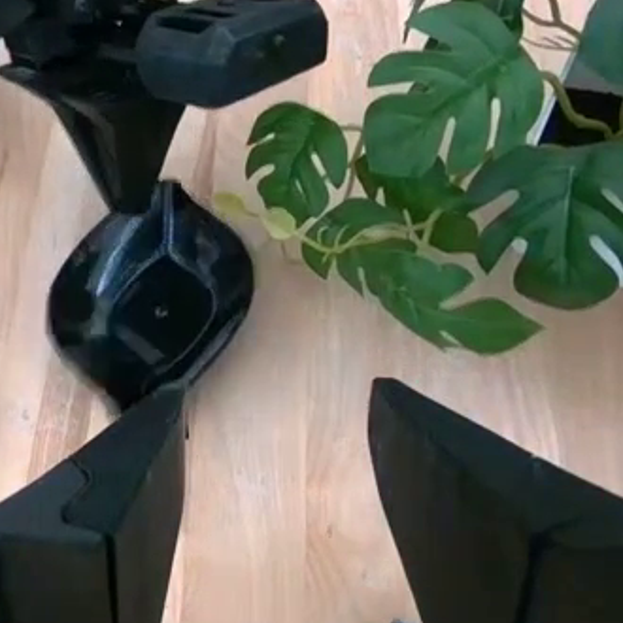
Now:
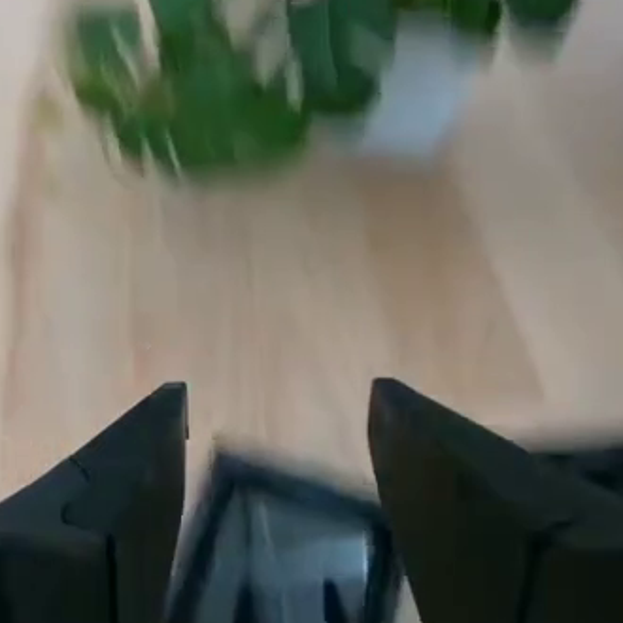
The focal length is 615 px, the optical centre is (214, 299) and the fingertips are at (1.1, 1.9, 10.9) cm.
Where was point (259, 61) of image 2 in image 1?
[480, 211]
